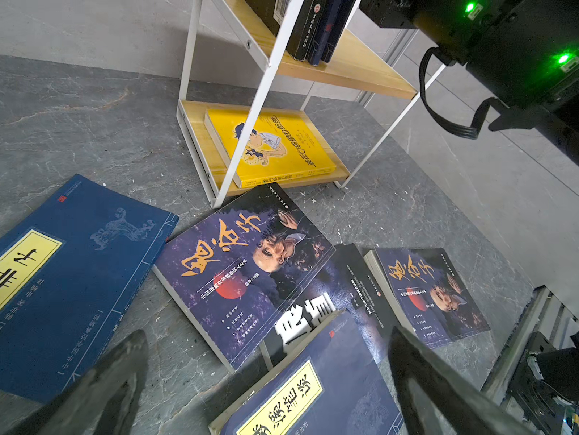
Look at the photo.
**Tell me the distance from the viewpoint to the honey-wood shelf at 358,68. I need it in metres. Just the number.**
0.32

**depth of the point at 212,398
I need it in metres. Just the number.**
0.23

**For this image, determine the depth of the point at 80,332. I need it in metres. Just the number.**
0.20

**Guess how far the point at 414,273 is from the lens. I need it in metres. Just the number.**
0.45

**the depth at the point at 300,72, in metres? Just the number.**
0.24

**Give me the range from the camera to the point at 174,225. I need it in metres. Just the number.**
0.28

